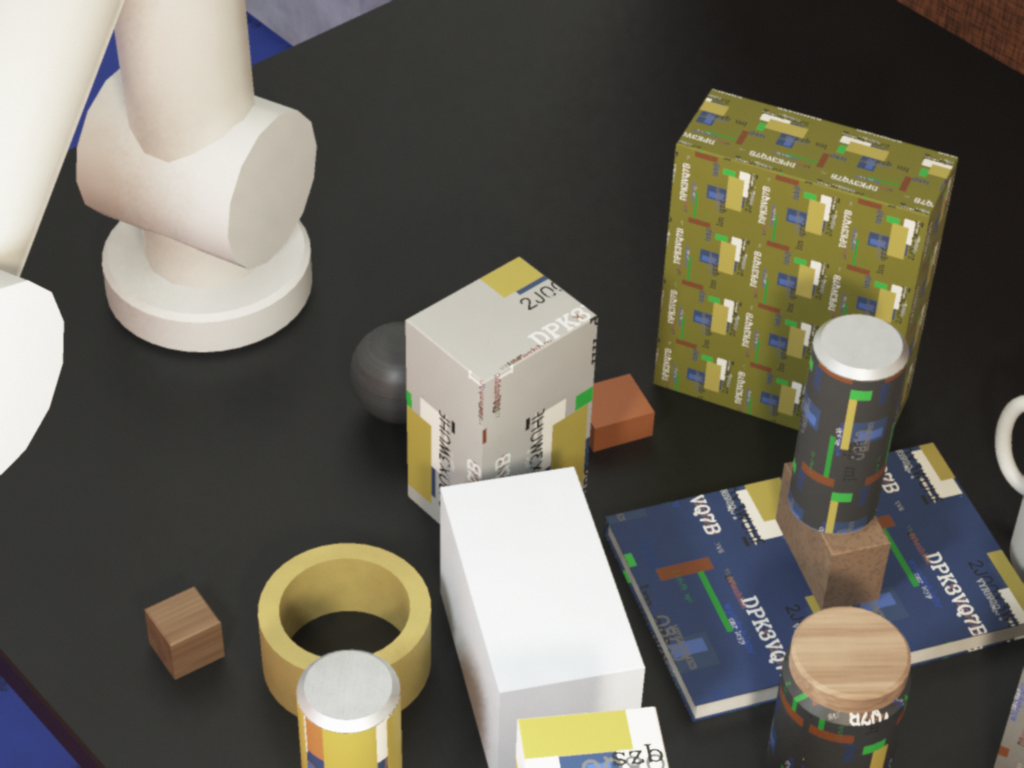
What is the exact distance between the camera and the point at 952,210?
63.22 inches

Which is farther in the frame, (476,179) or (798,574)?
(476,179)

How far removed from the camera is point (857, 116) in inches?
66.36

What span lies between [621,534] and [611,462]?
0.258ft

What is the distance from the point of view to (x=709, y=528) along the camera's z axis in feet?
4.43

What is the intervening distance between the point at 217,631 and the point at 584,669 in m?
0.23

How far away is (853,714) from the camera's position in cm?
112.5

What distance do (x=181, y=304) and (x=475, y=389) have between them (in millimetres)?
295

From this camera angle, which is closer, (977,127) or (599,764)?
(599,764)

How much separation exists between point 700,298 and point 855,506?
7.98 inches

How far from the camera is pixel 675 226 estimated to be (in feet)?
4.48

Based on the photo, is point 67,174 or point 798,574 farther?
point 67,174

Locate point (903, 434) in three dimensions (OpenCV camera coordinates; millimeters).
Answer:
(259, 33, 1437)

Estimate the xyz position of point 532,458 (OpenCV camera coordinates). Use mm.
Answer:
(13, 45, 1324)

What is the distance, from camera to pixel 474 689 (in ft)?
4.09

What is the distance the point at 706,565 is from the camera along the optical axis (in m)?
1.33

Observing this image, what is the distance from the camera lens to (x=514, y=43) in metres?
1.75
